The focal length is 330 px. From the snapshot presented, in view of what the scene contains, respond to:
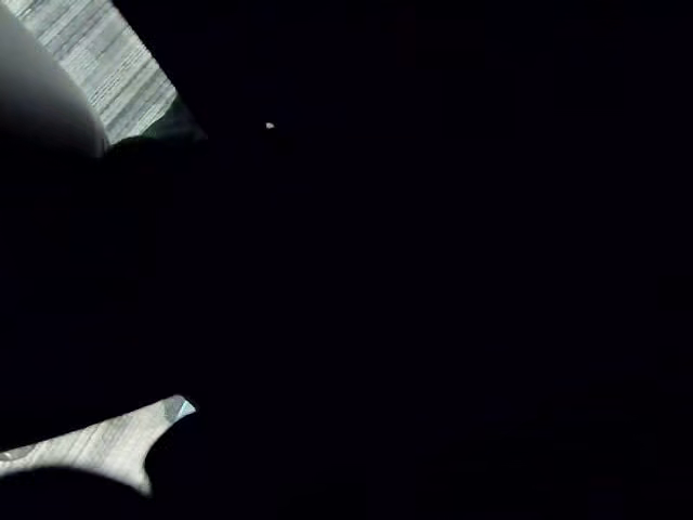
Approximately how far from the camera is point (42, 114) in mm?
146

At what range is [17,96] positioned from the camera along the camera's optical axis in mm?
142

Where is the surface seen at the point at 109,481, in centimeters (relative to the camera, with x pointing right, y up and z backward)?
(-3.5, -3.0, -4.6)

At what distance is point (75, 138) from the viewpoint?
0.153 meters

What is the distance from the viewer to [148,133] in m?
0.119

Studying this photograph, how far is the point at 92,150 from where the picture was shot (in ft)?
0.516

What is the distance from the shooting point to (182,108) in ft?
0.319

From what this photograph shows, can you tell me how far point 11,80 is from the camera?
14.4cm

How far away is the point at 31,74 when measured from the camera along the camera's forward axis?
152 millimetres

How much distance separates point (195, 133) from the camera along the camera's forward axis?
0.085m
